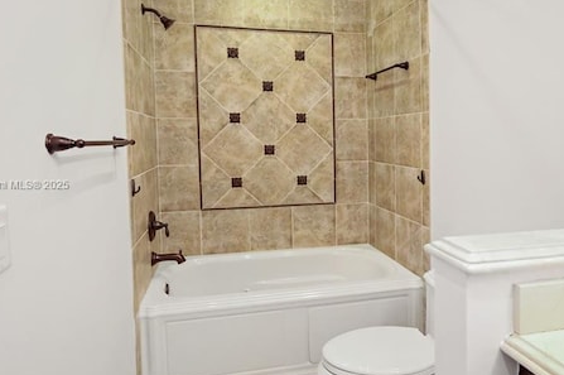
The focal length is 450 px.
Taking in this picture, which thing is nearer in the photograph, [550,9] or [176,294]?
[550,9]

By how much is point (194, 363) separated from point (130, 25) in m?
1.72

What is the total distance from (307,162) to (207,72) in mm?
929

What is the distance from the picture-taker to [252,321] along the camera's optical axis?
2.39 meters

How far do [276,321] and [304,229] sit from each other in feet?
3.36

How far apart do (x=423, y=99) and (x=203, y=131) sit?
1487mm

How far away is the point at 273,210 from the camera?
3.28 metres

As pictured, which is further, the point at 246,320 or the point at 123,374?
the point at 246,320

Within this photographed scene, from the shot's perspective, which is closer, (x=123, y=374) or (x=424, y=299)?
(x=123, y=374)

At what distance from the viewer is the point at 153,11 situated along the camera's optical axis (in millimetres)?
2742

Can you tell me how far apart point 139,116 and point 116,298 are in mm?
1011

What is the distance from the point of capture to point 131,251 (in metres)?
2.16

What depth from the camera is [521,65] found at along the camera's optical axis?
1662 mm

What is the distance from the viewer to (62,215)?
127 centimetres

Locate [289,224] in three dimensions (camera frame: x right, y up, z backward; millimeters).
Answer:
(59, -268, -3312)

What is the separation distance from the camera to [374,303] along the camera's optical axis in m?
2.50

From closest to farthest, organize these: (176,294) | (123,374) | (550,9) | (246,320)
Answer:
1. (550,9)
2. (123,374)
3. (246,320)
4. (176,294)

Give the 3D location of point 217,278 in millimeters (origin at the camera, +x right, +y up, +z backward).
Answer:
(-439, -626, -3149)

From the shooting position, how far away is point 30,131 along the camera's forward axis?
3.56 ft

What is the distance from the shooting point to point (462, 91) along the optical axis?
208 centimetres

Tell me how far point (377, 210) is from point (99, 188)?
2058 mm

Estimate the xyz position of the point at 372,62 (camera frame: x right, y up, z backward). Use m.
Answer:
(0.65, 0.89, -3.18)

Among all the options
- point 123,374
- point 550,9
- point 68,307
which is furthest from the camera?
point 123,374
